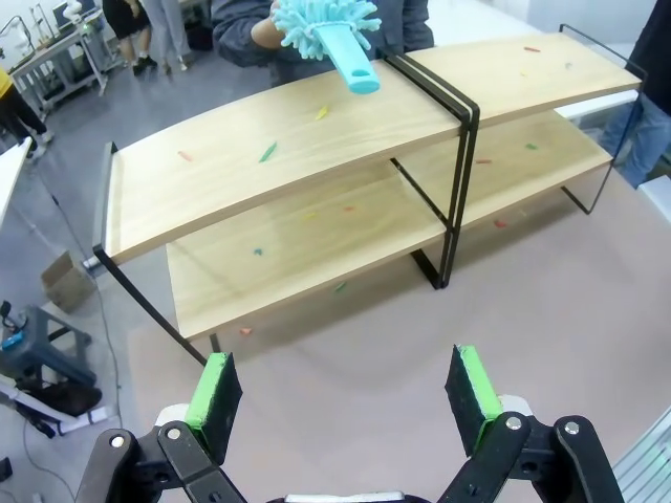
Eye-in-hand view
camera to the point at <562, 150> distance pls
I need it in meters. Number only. 0.596
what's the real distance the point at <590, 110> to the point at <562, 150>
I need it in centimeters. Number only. 49.6
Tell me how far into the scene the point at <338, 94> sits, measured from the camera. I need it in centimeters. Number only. 43.7
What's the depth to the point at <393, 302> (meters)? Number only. 0.646
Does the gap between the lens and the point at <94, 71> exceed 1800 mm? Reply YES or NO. YES
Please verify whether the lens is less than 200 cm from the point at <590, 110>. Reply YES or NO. YES
